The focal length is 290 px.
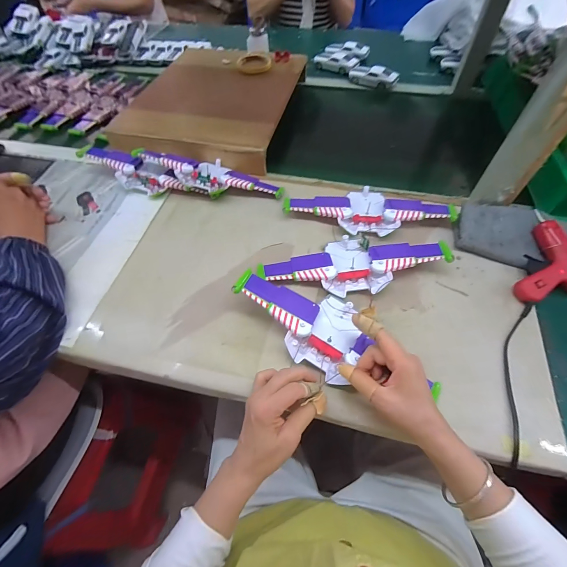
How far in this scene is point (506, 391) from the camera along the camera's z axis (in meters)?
0.370

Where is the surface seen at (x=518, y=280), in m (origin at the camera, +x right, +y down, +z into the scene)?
(0.366, -0.005, 0.453)

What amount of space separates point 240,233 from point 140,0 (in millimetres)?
1639

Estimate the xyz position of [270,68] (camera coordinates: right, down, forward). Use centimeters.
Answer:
(-3.4, -55.7, 75.5)

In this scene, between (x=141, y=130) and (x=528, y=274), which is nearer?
(x=528, y=274)

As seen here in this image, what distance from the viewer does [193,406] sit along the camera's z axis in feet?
3.383

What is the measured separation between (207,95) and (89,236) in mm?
460

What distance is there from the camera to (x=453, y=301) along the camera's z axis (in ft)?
1.439

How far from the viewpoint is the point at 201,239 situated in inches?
20.47

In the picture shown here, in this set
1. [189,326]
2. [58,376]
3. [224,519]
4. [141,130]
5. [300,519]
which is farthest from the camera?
[141,130]

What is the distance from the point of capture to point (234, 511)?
0.306m

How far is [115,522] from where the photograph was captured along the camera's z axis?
2.220 ft

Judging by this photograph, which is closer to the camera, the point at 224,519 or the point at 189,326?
the point at 224,519

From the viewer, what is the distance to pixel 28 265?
0.442 m

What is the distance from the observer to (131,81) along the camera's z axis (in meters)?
0.838

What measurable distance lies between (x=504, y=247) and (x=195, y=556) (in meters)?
0.576

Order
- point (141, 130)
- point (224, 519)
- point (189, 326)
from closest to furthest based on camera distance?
1. point (224, 519)
2. point (189, 326)
3. point (141, 130)

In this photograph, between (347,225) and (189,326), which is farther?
(347,225)

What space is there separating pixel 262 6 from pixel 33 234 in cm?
122.3

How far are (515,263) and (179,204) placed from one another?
594 millimetres

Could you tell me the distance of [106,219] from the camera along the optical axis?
1.852 ft

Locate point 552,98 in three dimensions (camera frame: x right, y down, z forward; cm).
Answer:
(34.7, -23.9, 37.6)

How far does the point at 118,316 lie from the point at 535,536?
0.549m
